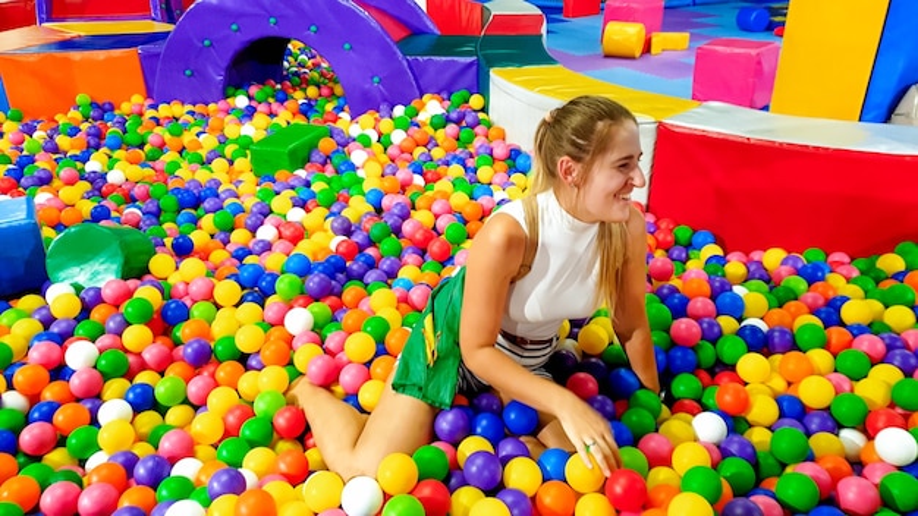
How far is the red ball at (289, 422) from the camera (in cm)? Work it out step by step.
Edges: (289, 404), (289, 439)
Actual size ≈ 6.5 cm
Size in the image = 439 − 404 = 35 px
Focal length ≈ 760 px
Distance = focal length × actual size / size in the image = 760 × 6.5 / 35 = 141.1 cm
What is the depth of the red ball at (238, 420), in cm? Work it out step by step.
Edges: (249, 405), (225, 434)
Actual size ≈ 7.1 cm
Size in the image = √((249 − 225)² + (434 − 405)²) = 38 px
Distance = focal length × actual size / size in the image = 760 × 7.1 / 38 = 142.0 cm
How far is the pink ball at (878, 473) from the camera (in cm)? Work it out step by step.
Edges: (861, 475), (897, 470)
Actual size ≈ 6.2 cm
Size in the image = √((897 − 861)² + (475 − 470)²) = 36 px
Distance = focal length × actual size / size in the image = 760 × 6.2 / 36 = 130.9 cm
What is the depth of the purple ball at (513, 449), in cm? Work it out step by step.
Edges: (496, 454), (525, 444)
Actual size ≈ 5.3 cm
Size in the image = √((525 − 496)² + (454 − 444)²) = 31 px
Distance = focal length × actual size / size in the image = 760 × 5.3 / 31 = 129.9 cm
